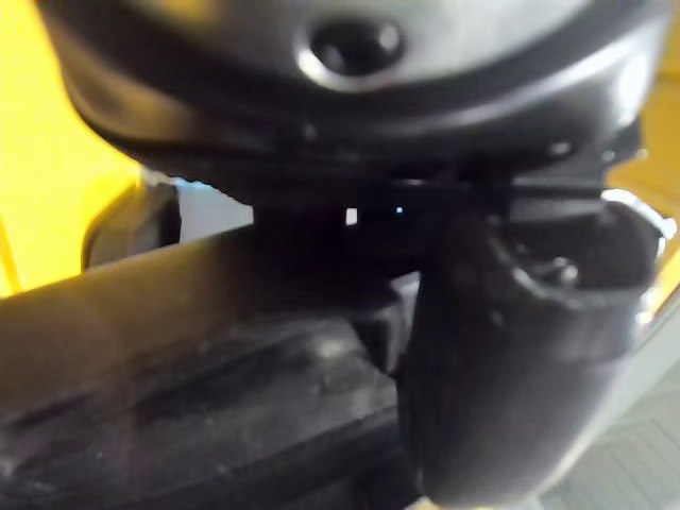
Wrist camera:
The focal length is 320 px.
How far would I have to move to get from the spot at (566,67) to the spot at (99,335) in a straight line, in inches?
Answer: 3.5
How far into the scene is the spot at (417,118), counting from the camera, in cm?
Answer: 4.5
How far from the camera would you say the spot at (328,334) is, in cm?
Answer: 6.7
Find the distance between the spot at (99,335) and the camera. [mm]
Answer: 62
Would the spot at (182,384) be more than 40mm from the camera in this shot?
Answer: Yes.
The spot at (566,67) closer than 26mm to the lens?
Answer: No.
